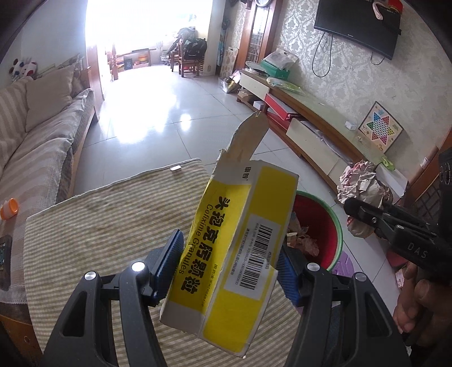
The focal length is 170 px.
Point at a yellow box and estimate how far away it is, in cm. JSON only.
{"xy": [225, 278], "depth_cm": 8.2}
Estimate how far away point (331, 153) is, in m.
0.972
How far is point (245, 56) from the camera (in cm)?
179.2
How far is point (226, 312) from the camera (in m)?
0.074
